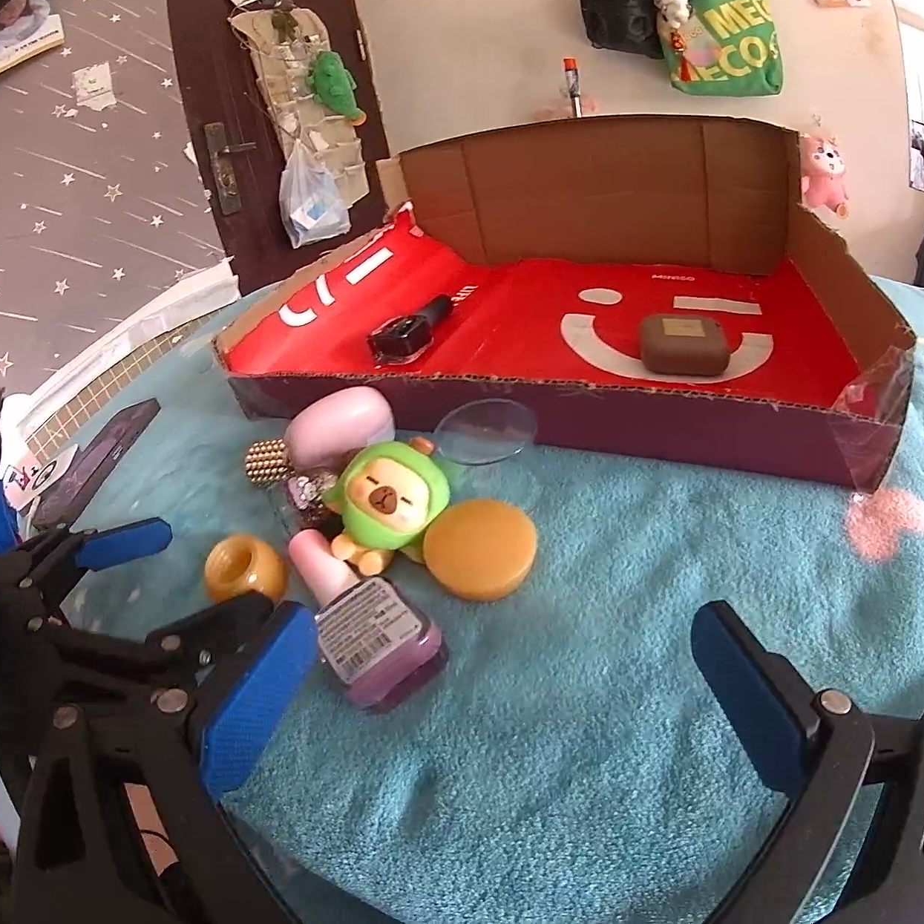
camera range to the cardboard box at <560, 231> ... 37 centimetres.
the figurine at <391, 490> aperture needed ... 4 centimetres.
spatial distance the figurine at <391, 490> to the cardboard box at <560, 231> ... 32 centimetres.
